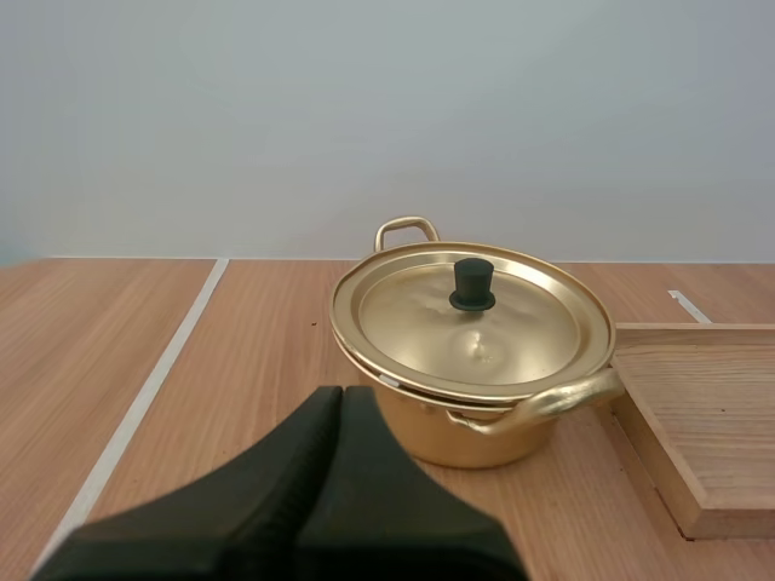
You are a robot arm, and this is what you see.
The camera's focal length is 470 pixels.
Working rightmost-first in the camera view, which should be grasped before the other, the round black knob or the looped gold handle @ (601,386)? the looped gold handle
Sweeping across the image from its right edge, which of the looped gold handle or the round black knob would the gripper draw level with first? the looped gold handle
